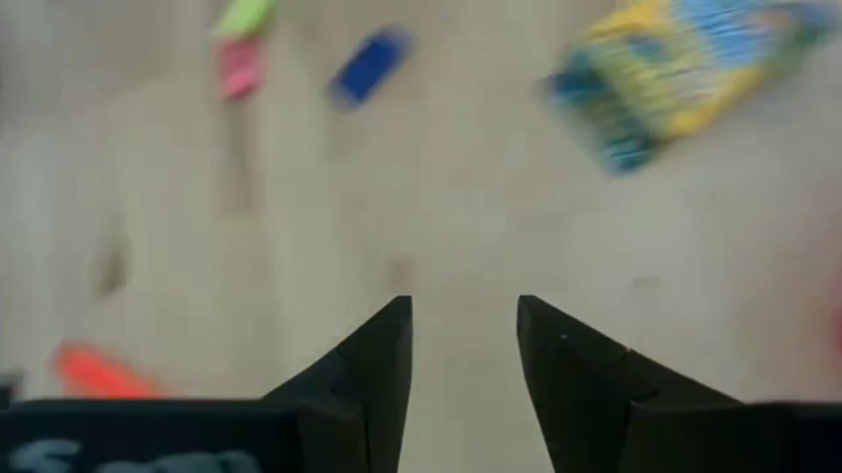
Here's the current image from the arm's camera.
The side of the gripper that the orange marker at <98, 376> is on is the left.
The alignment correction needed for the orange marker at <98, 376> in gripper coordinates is 20 centimetres left and 11 centimetres down.
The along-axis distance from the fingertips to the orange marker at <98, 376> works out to 11 centimetres.
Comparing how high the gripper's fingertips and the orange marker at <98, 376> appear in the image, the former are higher.
